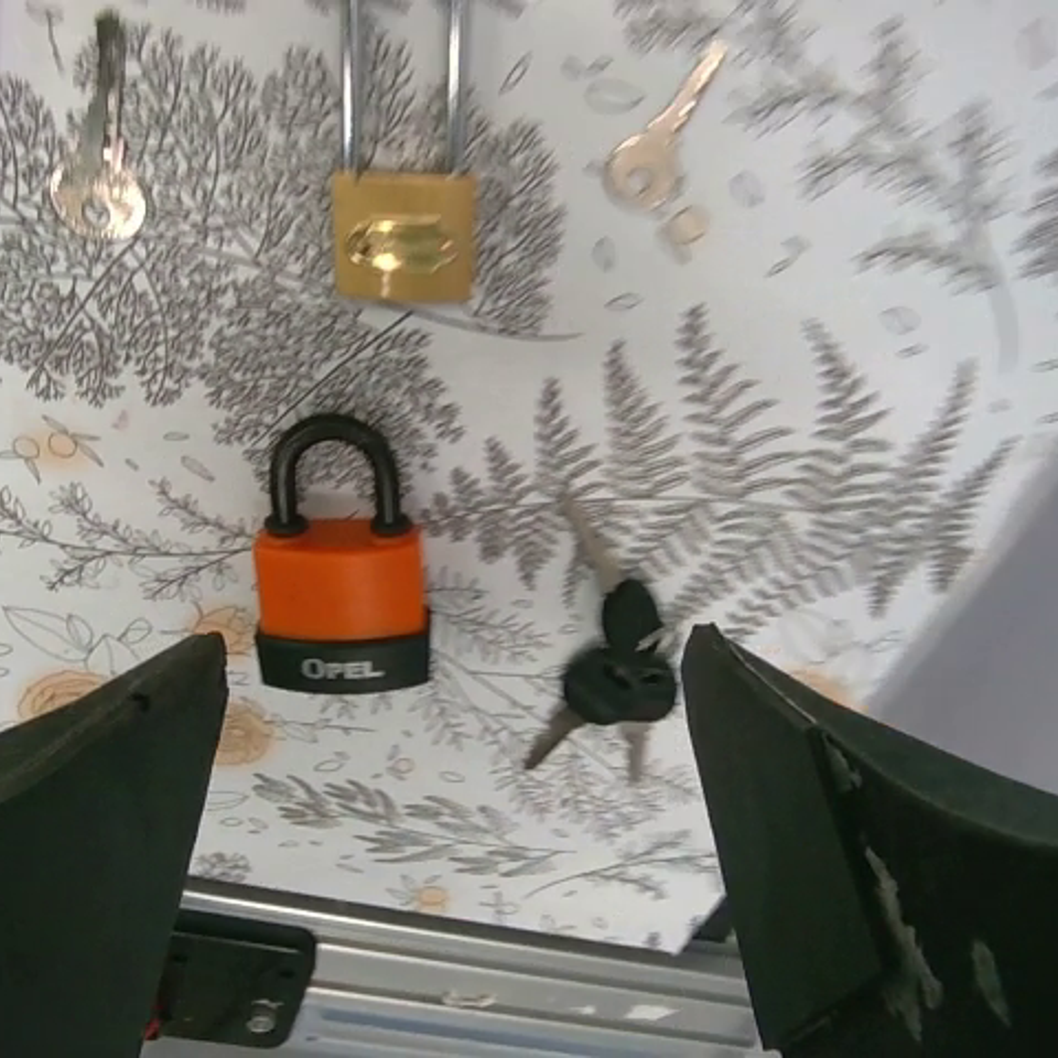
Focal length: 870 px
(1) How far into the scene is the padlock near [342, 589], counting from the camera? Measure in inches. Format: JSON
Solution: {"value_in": 8.3}
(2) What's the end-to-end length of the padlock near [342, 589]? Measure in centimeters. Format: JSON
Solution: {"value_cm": 7.1}
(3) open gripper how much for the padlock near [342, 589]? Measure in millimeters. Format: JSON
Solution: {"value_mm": 41}
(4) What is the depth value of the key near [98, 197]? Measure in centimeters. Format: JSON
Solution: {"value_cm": 18.3}
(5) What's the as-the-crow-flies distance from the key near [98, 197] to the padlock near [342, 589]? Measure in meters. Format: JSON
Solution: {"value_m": 0.102}
